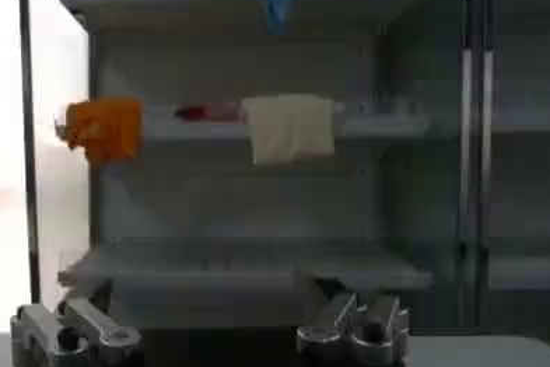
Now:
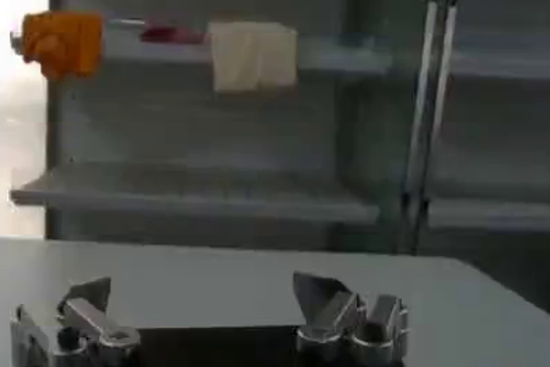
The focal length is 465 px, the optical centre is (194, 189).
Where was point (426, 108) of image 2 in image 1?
[472, 169]
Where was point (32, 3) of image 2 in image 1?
[74, 90]
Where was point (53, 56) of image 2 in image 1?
[97, 141]
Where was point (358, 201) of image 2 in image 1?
[410, 266]
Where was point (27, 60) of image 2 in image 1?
[71, 146]
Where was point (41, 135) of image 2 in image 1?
[84, 213]
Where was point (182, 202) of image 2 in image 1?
[227, 277]
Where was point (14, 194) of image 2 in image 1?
[61, 274]
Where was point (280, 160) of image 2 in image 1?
[323, 226]
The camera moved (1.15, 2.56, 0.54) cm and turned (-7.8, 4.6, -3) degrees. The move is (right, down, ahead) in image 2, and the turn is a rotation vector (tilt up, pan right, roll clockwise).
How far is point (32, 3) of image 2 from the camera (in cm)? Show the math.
Match in image 1: (74, 90)
Lens distortion: small
With the camera's turn undone = (74, 90) rotated by (7.8, -4.6, 3) degrees = (35, 10)
Disparity in y = 10 − 3 = 7 px, too small to triangulate
Depth ≈ 160.2 cm
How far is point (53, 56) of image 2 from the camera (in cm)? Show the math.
Match in image 1: (97, 141)
Lens distortion: small
With the camera's turn undone = (97, 141) rotated by (7.8, -4.6, 3) degrees = (59, 68)
Disparity in y = 68 − 56 = 12 px
Pixels from centre = 68 − 189 = -121 px
Depth = (focal length × move down − pixels from centre × move ahead) / disparity = (465 × 2.56 − (-121) × 0.54) / 12 = (1190.4 − (-65.34)) / 12 = 1255.74 / 12 = 104.6 cm
